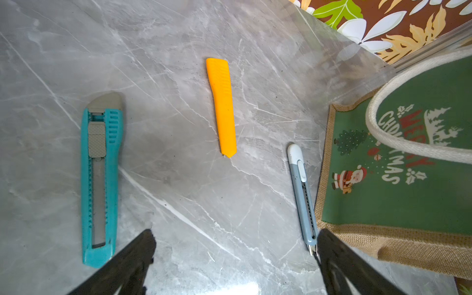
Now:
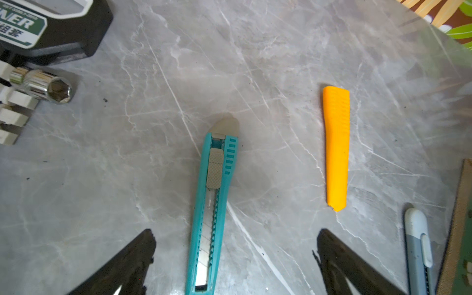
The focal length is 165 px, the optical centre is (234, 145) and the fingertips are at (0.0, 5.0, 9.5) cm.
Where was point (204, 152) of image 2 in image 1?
[83, 127]
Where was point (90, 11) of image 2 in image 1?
out of view
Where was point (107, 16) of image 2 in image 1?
out of view
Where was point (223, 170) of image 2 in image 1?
[106, 140]
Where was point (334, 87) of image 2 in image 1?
[213, 58]
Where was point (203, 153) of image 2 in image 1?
[82, 128]
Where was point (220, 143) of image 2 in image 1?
[102, 117]
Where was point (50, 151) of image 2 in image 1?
out of view
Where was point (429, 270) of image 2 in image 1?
[305, 184]
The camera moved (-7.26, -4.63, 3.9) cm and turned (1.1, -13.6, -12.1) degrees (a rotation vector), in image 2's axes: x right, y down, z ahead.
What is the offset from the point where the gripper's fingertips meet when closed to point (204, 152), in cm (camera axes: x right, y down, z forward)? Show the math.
Match in image 1: (83, 127)
Lens distortion: small
Without the rotation = (83, 127) rotated by (-1.1, 13.6, 12.1) degrees = (148, 110)
Disparity in x = 148 - 204 = -56 px
Pixels from centre = 148 - 234 = -86 px
Depth = (focal length * move right - pixels from centre * move ahead) / disparity = (165 * (-7.26) - (-86) * 3.9) / (-56) = (-1197.9 - (-335.4)) / (-56) = -862.5 / (-56) = 15.4 cm
Right of the camera = (x - centre x) * depth / focal length = (204 - 234) * 15.4 / 165 = -2.8 cm
Down from the camera = (y - centre y) * depth / focal length = (152 - 145) * 15.4 / 165 = 0.7 cm
Offset = (right, down, depth) - fingertips = (-2.8, 0.7, 15.4) - (0.0, 5.0, 9.5) = (-2.8, -4.3, 5.9) cm
Would closing now pinch that exact spot? no
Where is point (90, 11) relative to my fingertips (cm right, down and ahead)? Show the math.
Match in image 1: out of view, so can't triangulate
Depth: about 14.8 cm
Right of the camera: about -13.0 cm
Down from the camera: about -11.3 cm
Offset = (right, down, depth) - fingertips = (-13.0, -11.3, 14.8) - (0.0, 5.0, 9.5) = (-13.0, -16.3, 5.3) cm
Would closing now pinch that exact spot? no
